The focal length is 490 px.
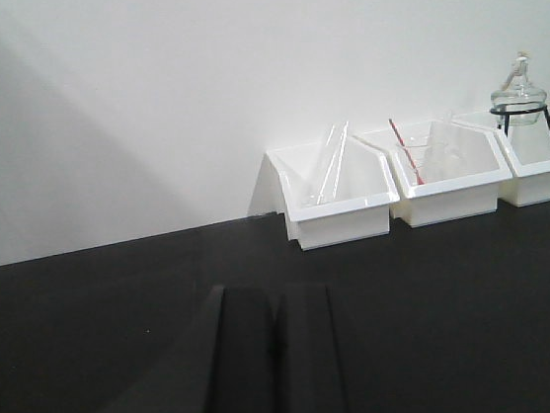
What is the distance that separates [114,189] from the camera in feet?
2.741

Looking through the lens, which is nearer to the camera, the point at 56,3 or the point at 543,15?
the point at 56,3

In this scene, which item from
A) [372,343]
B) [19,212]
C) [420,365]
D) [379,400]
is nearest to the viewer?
[379,400]

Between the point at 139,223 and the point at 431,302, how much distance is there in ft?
1.757

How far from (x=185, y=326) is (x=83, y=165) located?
0.405m

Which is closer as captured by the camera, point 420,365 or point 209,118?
point 420,365

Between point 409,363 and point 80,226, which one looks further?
point 80,226

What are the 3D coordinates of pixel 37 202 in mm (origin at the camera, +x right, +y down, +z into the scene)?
(-398, -8, 824)

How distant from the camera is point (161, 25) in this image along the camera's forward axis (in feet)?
2.534

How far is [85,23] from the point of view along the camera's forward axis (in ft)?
2.484

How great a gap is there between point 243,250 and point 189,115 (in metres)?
0.256

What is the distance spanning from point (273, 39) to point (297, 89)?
0.300 ft

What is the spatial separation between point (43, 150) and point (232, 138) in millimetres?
308

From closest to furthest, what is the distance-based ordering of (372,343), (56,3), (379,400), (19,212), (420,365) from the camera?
(379,400), (420,365), (372,343), (56,3), (19,212)

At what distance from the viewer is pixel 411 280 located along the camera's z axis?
0.557 m

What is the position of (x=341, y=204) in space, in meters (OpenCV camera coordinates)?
(0.089, -0.003, 0.655)

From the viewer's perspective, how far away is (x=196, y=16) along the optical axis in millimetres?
775

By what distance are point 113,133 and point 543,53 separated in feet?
2.500

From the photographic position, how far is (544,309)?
461mm

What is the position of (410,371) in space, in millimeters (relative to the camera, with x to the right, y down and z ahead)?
(111, 136, 408)

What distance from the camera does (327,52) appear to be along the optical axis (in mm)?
817

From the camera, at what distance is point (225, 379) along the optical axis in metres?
0.084

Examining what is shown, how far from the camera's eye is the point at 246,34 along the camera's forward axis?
31.19 inches
